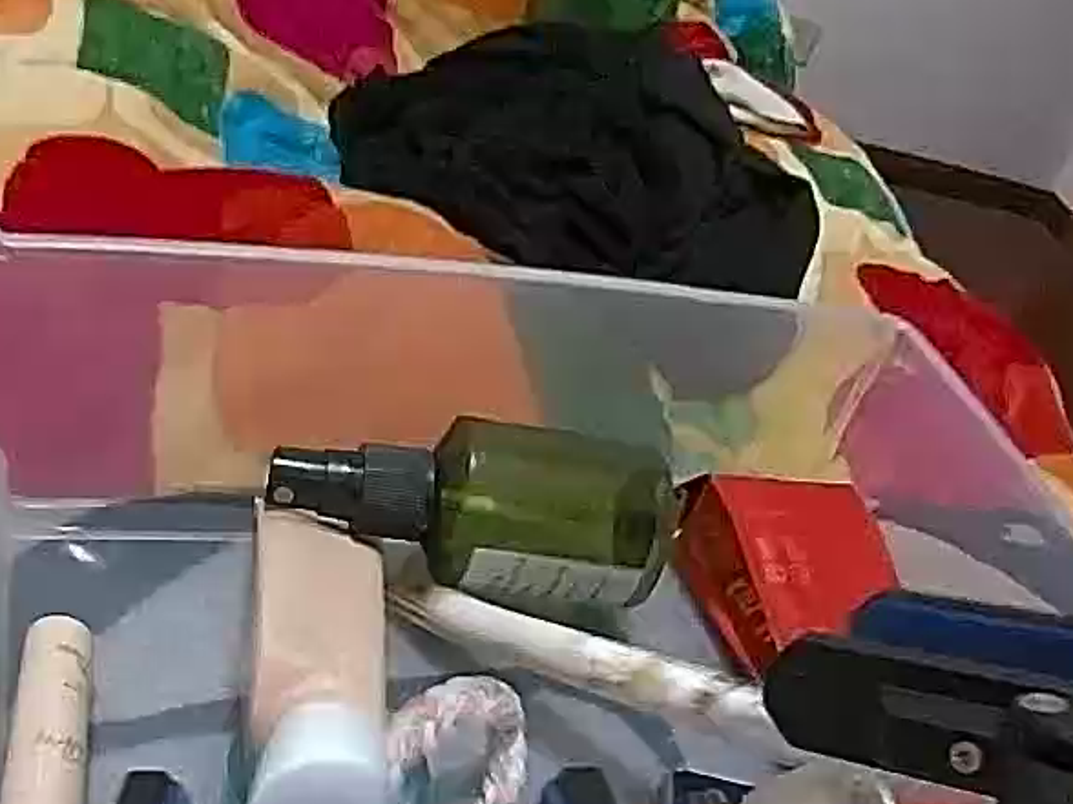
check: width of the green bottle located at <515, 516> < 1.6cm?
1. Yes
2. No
2
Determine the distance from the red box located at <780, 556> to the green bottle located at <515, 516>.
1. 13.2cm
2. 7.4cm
2
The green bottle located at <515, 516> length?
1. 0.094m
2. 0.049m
1
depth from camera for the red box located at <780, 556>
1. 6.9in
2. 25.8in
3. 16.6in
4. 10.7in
4
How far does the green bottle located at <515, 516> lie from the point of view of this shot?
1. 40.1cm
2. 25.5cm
2
